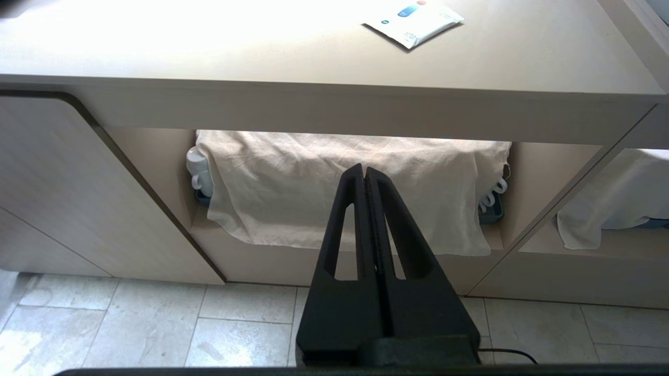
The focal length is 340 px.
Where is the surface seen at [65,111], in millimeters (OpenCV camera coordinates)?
(-409, -121, 513)

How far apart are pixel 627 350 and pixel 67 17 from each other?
1.683 metres

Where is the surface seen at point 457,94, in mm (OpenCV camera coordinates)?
(163, -128, 446)

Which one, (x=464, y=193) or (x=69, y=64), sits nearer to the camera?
(x=69, y=64)

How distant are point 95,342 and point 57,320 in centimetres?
18.1

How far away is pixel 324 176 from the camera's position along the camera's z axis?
0.806 meters

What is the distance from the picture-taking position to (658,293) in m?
1.002

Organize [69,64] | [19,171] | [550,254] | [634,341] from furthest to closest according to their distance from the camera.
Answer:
[634,341], [550,254], [19,171], [69,64]

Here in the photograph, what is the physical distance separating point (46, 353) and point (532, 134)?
151.4cm

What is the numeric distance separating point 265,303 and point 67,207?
0.653 metres

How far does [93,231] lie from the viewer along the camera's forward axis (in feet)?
2.895

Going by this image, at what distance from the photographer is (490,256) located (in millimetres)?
880

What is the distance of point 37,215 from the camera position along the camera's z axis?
826 millimetres

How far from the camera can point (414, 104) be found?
46.4 cm

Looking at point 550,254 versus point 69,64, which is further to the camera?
point 550,254

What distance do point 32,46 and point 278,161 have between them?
46.2 centimetres

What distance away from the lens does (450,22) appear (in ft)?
1.678

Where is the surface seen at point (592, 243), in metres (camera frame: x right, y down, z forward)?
(0.649, 0.132, 0.840)

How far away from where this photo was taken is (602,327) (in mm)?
1117

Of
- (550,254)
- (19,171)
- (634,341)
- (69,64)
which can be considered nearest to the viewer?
(69,64)

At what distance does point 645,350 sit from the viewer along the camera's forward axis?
1079mm

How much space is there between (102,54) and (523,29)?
0.629 meters

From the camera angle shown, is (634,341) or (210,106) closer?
(210,106)
